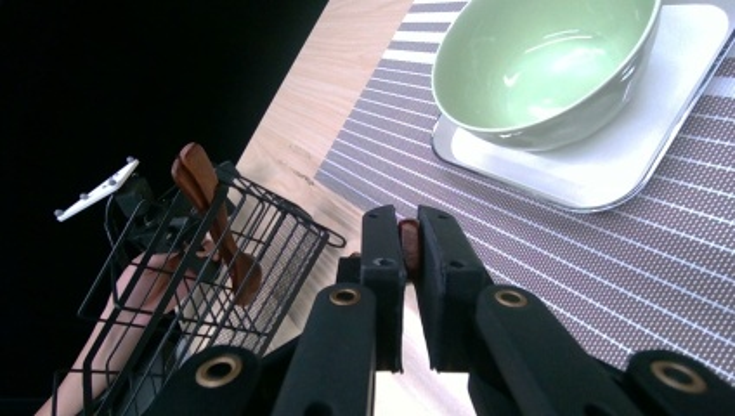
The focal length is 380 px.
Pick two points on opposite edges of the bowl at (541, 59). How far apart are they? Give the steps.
Physical size ≈ 11.3 cm
Edge pixels: (432, 75), (640, 75)
Size in pixels = 640 − 432 = 208 px
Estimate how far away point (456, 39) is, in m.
0.25
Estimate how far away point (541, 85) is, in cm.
25.7
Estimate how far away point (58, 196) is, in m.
0.85
